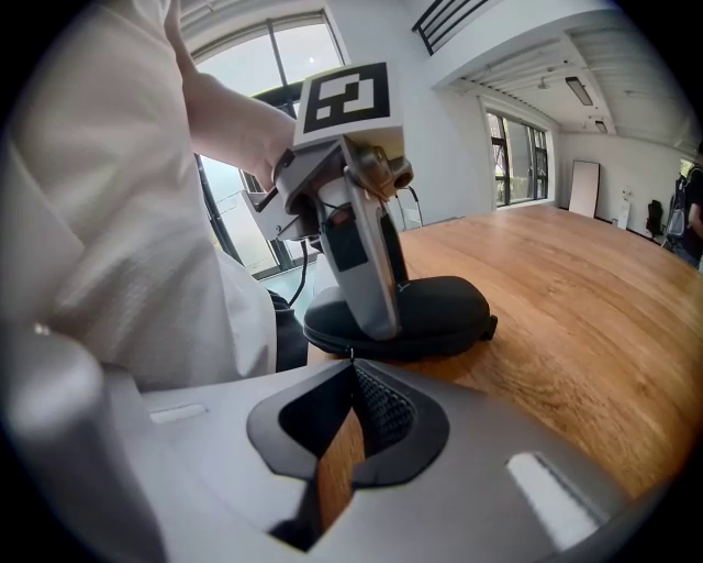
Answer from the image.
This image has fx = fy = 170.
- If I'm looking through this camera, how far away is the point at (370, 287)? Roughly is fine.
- It's roughly 0.11 m from the lens.
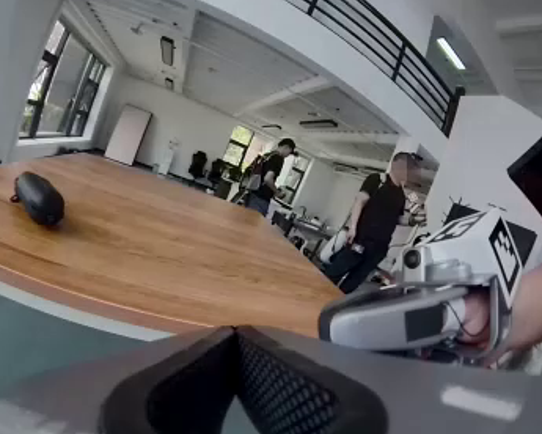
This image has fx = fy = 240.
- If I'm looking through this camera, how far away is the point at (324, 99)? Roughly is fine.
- It's roughly 3.52 m from the lens.
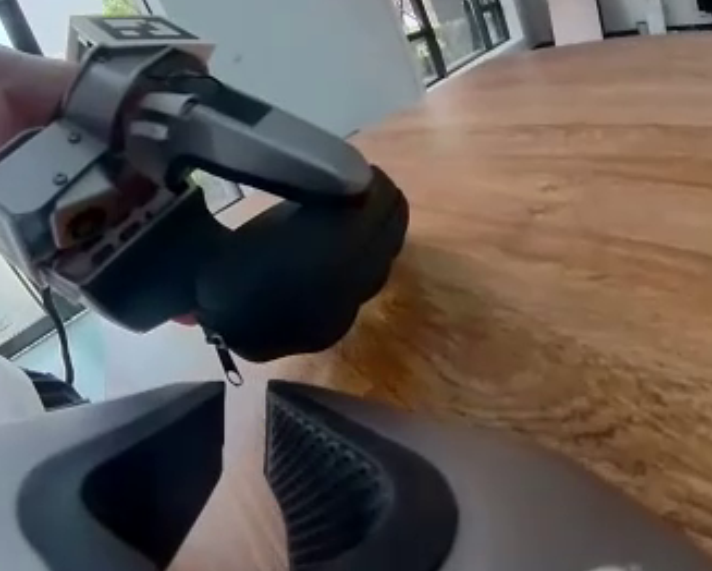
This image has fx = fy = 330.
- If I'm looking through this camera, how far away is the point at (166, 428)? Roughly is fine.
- It's roughly 0.07 m from the lens.
